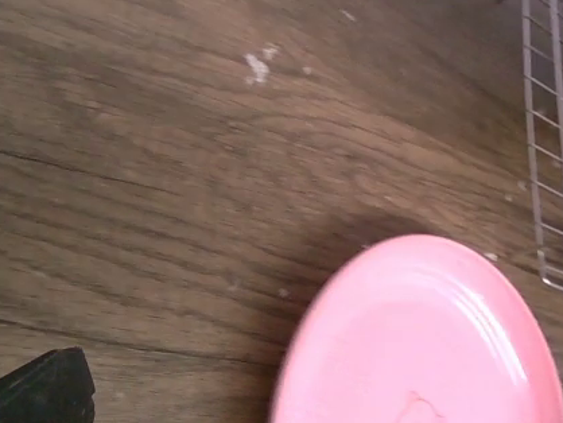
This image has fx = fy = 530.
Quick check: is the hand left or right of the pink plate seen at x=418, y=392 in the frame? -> left
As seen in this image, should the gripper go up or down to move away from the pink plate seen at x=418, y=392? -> up
